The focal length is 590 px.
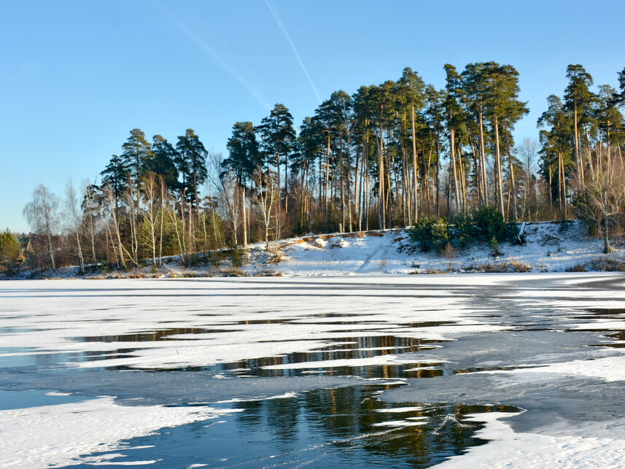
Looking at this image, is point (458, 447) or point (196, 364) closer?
point (458, 447)

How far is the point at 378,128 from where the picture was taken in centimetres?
5966

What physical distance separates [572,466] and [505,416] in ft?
5.28

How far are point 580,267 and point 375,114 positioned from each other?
24415 millimetres

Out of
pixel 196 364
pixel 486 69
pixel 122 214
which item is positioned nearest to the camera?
pixel 196 364

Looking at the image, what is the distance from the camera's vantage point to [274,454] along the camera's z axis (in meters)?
5.14

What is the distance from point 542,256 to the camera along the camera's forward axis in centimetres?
4565

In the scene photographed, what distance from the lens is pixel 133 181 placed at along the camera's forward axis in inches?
2587

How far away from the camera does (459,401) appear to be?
6.91 m

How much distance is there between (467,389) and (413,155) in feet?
175

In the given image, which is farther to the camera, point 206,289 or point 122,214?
point 122,214

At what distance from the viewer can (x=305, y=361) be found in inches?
381

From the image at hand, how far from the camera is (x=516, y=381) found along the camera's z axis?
313 inches

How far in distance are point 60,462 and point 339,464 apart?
2.41m

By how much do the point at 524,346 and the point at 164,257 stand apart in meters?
50.7

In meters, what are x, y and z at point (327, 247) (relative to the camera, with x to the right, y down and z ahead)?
(1.42, 1.21, 54.32)

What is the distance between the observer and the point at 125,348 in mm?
11655

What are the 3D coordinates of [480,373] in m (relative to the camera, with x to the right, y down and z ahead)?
(2.43, 2.02, 8.47)

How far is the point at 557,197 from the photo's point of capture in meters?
71.3

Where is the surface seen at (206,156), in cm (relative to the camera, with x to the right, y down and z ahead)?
(-1236, -905, 6966)

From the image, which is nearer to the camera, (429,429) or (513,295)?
(429,429)

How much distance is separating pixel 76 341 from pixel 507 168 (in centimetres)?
7194

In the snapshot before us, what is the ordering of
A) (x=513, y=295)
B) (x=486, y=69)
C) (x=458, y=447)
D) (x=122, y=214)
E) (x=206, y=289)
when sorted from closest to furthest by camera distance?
1. (x=458, y=447)
2. (x=513, y=295)
3. (x=206, y=289)
4. (x=486, y=69)
5. (x=122, y=214)
